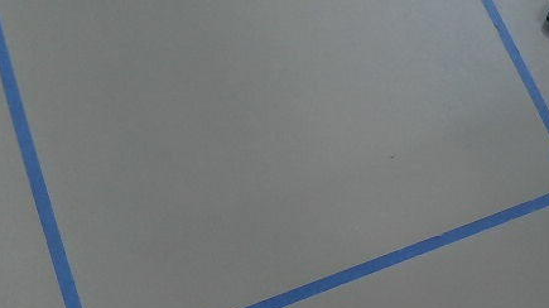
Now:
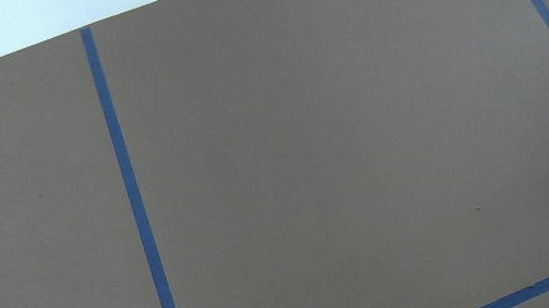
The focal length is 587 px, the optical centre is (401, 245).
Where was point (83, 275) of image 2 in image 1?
out of view
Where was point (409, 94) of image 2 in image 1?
[329, 33]
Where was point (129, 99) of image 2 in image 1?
[16, 5]
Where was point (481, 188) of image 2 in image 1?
[396, 136]
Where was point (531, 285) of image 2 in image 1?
[439, 235]
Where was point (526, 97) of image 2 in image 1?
[447, 50]
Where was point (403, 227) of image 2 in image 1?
[314, 169]
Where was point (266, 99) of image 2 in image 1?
[175, 22]
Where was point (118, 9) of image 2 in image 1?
out of view
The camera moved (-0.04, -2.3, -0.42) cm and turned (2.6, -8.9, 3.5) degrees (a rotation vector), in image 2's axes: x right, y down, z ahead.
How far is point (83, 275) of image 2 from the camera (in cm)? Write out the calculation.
Match in image 1: out of view, so can't triangulate
Estimated depth ≈ 47.3 cm
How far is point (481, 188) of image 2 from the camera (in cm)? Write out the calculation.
Match in image 1: (396, 136)
Lens distortion: small
Corrected for the turn = (396, 136) rotated by (-2.6, 8.9, -3.5) degrees = (482, 160)
Shift in y = 160 - 188 = -28 px
Pixels from centre = 160 - 245 = -85 px
Depth = (focal length · move down - pixels from centre · move ahead) / shift = (587 · (-2.3) - (-85) · (-0.42)) / (-28) = (-1350.1 - 35.7) / (-28) = -1385.8 / (-28) = 49.5 cm
